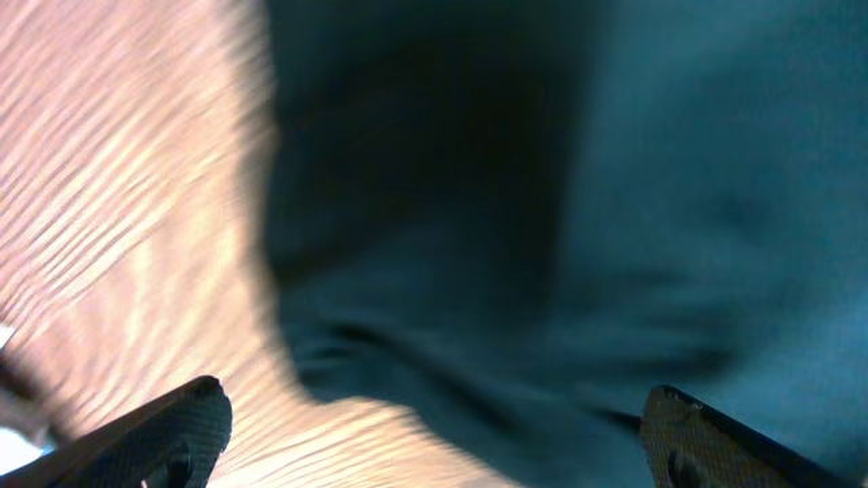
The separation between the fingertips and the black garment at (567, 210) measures 9 cm.
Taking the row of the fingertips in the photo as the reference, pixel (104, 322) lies above it.
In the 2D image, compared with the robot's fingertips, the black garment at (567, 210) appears higher.
